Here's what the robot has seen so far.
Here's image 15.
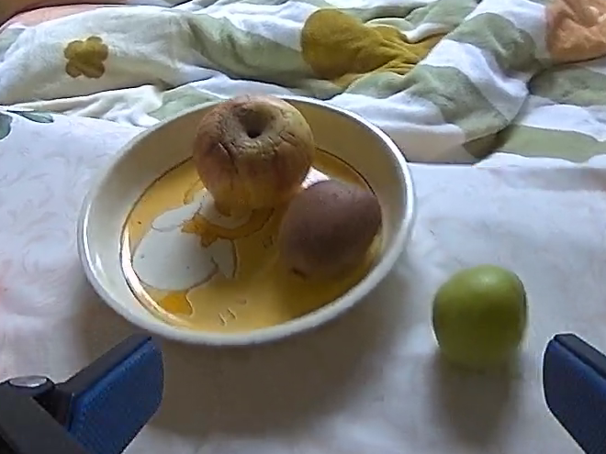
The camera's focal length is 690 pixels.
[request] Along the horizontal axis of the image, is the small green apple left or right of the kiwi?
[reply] Right.
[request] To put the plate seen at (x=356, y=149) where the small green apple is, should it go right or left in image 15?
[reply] Right.
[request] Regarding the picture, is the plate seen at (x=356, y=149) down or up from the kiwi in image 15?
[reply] Up.
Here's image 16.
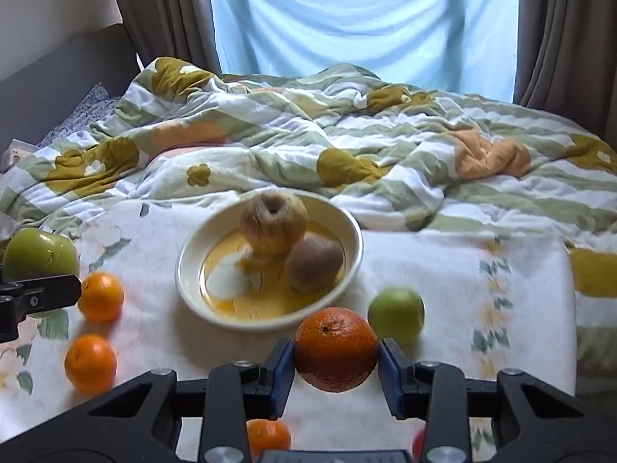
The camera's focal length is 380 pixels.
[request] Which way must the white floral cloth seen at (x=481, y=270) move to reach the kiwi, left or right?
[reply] Left.
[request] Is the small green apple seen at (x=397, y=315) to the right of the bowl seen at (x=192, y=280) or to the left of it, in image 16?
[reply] Right.
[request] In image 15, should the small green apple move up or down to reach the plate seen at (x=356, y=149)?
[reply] Up.
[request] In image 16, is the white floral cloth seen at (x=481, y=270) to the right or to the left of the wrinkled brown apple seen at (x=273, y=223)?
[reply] Right.
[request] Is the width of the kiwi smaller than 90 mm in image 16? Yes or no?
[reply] Yes.
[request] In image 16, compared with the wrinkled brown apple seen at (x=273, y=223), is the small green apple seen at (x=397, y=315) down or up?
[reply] Down.
